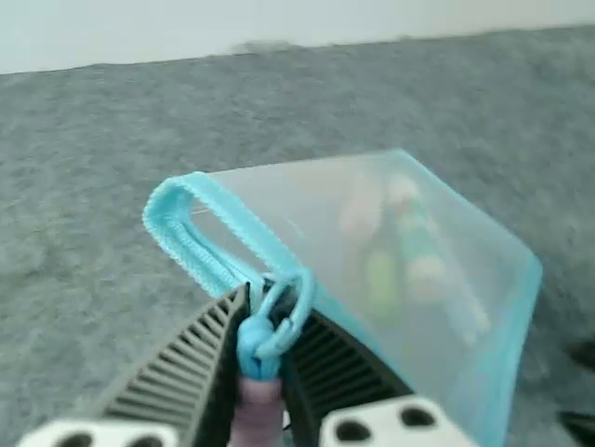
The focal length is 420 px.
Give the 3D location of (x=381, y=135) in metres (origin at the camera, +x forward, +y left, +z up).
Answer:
(0.299, -0.061, 0.064)

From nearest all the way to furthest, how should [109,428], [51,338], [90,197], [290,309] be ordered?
[109,428] < [290,309] < [51,338] < [90,197]

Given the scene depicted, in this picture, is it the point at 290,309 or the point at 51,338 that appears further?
the point at 51,338

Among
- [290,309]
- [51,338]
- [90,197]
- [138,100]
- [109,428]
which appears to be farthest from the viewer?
[138,100]

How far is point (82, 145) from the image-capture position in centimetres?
29.9

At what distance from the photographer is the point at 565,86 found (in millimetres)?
322

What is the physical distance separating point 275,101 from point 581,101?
0.750ft

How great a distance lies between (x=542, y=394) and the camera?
0.201 m

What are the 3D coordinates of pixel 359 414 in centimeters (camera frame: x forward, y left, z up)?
(7.3, -1.1, -3.3)

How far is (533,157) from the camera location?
0.928 feet

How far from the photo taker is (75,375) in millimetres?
210

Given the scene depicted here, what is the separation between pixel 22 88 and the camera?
33.7 centimetres

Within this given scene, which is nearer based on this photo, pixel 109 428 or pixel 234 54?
pixel 109 428

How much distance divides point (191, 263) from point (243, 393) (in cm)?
5.5

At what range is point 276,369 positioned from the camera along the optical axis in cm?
10.3

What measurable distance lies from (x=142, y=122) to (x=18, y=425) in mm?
206

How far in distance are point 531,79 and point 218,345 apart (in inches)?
13.26

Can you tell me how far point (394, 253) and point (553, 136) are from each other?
159 millimetres

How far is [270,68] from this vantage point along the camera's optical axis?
34.8cm

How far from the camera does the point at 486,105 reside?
313 mm

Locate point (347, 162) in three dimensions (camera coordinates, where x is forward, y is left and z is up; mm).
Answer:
(279, -34, 42)

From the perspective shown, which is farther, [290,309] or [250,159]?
[250,159]

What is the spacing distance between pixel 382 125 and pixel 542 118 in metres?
0.115
